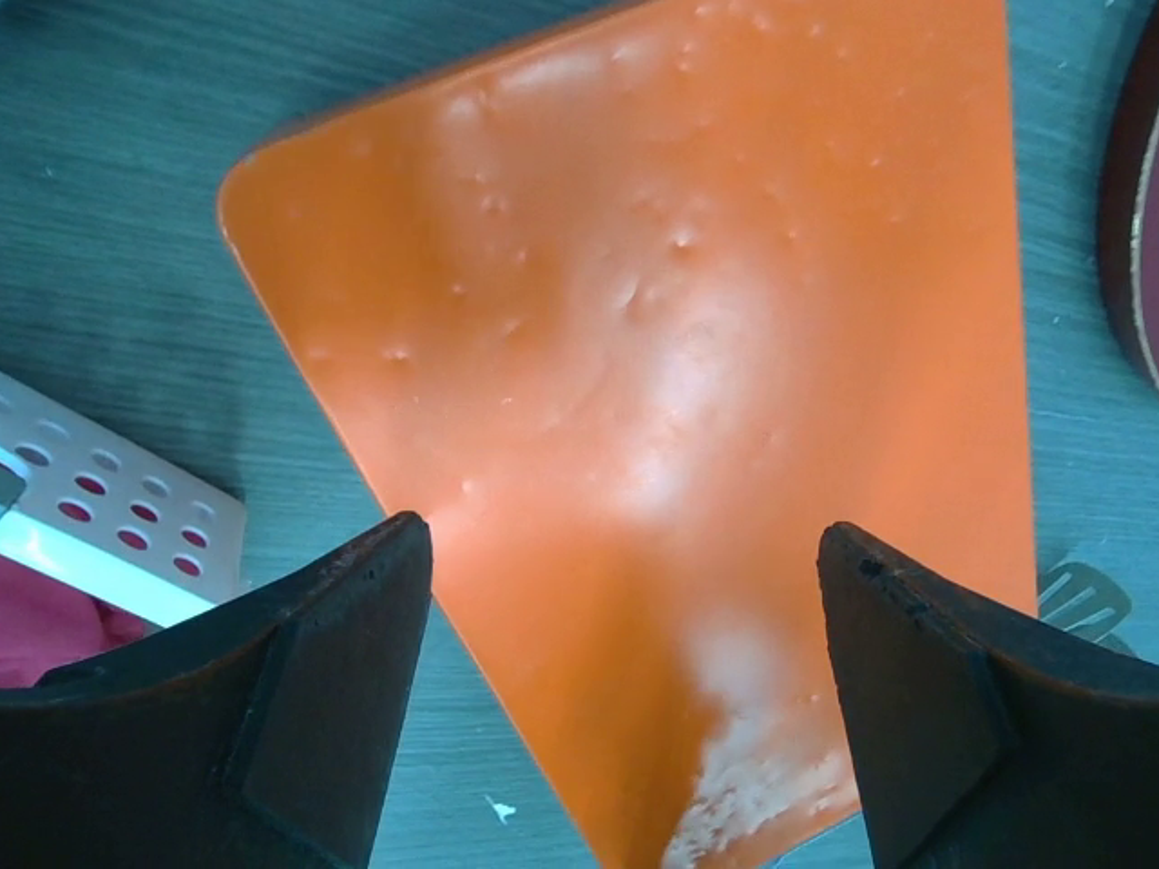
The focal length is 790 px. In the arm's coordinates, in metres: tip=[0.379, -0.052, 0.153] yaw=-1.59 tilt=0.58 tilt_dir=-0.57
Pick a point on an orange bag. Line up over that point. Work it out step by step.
Orange bag: pixel (663, 362)
Going straight down, the gripper lands at: (544, 417)
Gap right in the picture ≈ 0.033 m
Gap up in the picture ≈ 0.012 m
Picture right, in the arm's axes = (cos(yaw), sin(yaw)) = (cos(-1.59), sin(-1.59)) = (-0.019, -1.000)
Picture up, in the arm's axes = (-sin(yaw), cos(yaw)) = (1.000, -0.019)
Move = gap right × picture right + gap up × picture up = 0.033 × (-0.019, -1.000) + 0.012 × (1.000, -0.019) = (0.011, -0.033) m
New position = tip + move = (0.379, -0.052) + (0.011, -0.033) = (0.390, -0.085) m
Distance to move = √(0.011² + (-0.033)²) = 0.035 m
Lined up before the move (within 0.02 m)? 0.035 ≥ 0.02, so no
